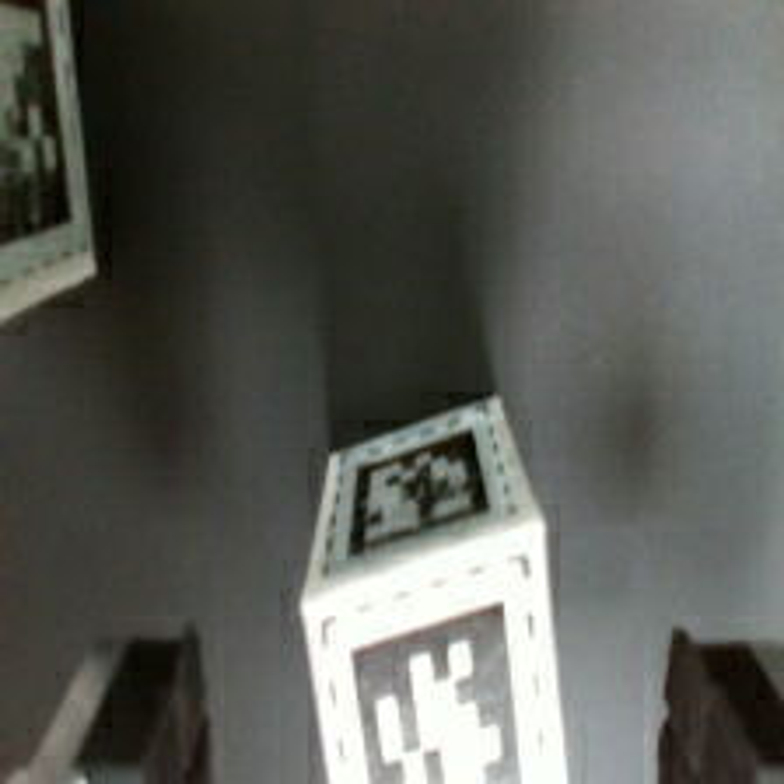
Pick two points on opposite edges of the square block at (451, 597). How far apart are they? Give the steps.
True span ≈ 3.1 cm
Edge pixels: (302, 611), (546, 589)
Span in the image = √((546 − 302)² + (611 − 589)²) = 245 px
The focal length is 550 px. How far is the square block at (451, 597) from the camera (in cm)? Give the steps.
Depth = focal length × true span ÷ span in the image = 550 × 3.1 ÷ 245 = 7.0 cm
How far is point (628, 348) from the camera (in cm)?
9.6
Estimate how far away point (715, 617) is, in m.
0.10
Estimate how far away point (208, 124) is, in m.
0.09
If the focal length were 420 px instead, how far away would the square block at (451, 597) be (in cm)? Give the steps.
Depth = focal length × true span ÷ span in the image = 420 × 3.1 ÷ 245 = 5.3 cm
